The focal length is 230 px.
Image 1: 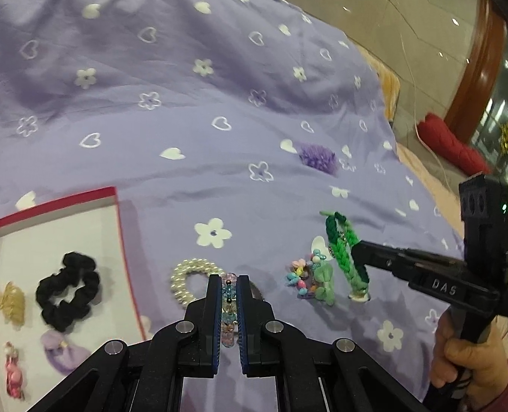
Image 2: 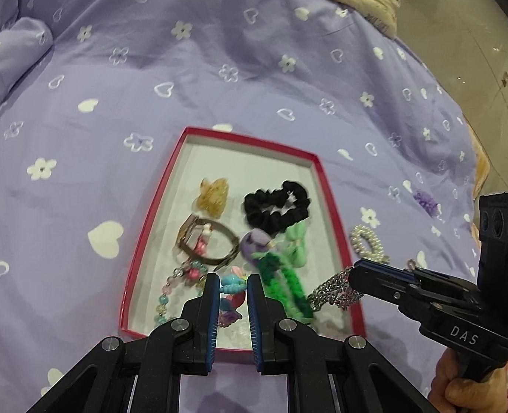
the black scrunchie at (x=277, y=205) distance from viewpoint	28.4 centimetres.
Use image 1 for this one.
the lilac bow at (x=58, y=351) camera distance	11.7 centimetres.
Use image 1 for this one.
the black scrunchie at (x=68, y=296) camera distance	16.3 centimetres.
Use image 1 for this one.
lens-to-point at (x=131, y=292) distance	17.0 centimetres.
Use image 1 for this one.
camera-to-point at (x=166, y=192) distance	28.8 centimetres.
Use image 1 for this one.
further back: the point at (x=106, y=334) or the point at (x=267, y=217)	The point at (x=267, y=217).
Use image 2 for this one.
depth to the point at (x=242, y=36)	38.6 centimetres.
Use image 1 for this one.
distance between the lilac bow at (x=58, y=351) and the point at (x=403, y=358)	36.9 centimetres.
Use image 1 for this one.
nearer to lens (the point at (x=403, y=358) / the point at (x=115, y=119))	The point at (x=403, y=358).
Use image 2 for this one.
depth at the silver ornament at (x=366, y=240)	30.8 centimetres.
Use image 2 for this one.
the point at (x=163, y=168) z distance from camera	26.8 centimetres.
